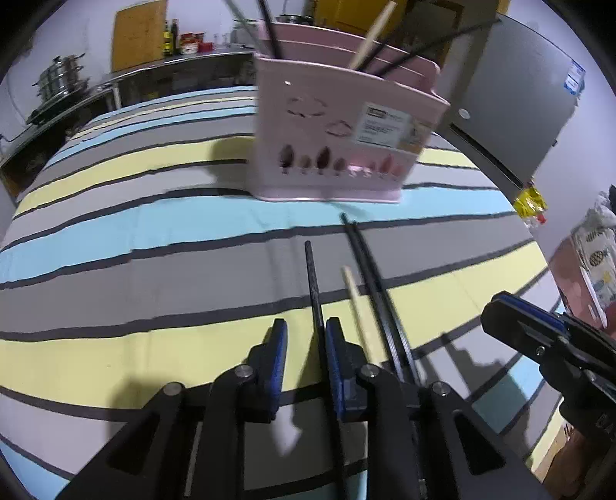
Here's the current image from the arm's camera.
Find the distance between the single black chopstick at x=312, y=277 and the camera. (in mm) 149
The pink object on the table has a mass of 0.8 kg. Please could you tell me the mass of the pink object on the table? Its mass is 0.8 kg.
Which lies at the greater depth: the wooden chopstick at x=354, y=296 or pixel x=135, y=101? pixel x=135, y=101
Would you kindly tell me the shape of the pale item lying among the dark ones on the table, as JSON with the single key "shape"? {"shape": "long thin stick"}
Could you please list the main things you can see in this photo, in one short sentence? I can see a pink basket, black and light-coloured chopsticks, a striped tablecloth, a black gripper, and metal pots in the background.
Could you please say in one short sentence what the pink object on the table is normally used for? It is normally used for holding and storing small items, such as utensils.
